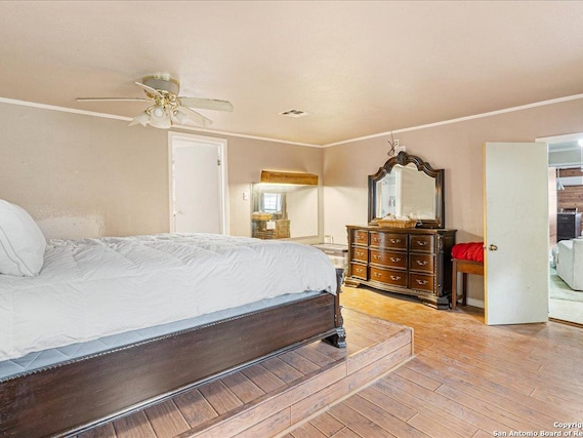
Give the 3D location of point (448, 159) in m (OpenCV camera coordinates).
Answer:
(2.08, -0.79, 4.44)

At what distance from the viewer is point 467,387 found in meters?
2.36

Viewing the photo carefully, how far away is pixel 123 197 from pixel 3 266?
260 cm

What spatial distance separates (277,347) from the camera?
7.37 feet

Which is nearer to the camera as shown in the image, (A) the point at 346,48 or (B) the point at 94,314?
(B) the point at 94,314

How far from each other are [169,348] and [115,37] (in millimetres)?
1931

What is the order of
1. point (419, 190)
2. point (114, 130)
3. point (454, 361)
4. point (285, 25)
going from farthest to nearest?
point (419, 190) > point (114, 130) > point (454, 361) > point (285, 25)

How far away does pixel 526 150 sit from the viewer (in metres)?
3.56

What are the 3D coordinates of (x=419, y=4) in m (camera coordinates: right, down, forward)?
(0.69, -1.15, 1.80)

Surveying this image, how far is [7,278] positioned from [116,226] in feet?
8.51

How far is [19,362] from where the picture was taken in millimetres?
1379

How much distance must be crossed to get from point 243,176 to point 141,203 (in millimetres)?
1553

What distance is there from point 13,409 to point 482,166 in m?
4.69

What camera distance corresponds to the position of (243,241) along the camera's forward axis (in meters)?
2.62

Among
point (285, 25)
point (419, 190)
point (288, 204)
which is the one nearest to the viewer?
point (285, 25)

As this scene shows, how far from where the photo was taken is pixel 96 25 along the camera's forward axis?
1.94m

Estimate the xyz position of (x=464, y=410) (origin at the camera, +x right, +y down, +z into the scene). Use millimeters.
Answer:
(1083, 1200, 2099)

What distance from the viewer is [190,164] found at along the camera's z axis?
496 cm

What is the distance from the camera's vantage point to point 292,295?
2358 millimetres

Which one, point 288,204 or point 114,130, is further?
point 288,204

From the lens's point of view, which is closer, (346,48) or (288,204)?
(346,48)

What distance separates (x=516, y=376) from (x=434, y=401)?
770 millimetres

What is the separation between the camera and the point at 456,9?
185 cm
